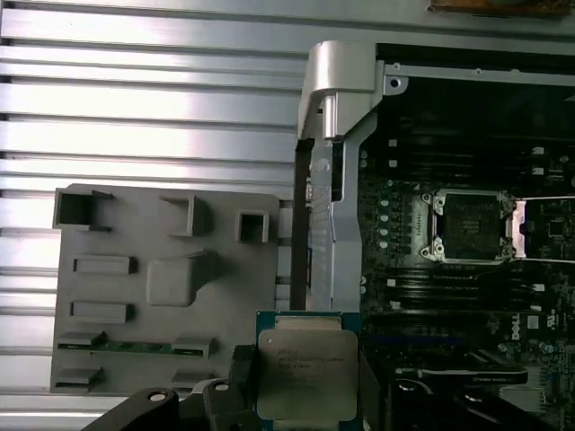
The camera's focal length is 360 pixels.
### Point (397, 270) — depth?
35.5 cm

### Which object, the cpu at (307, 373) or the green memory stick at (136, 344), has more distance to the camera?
the green memory stick

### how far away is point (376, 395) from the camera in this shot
11.9 cm

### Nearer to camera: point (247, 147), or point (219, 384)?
point (219, 384)

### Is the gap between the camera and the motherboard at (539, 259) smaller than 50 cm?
yep

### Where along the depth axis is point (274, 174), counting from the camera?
37.7 cm

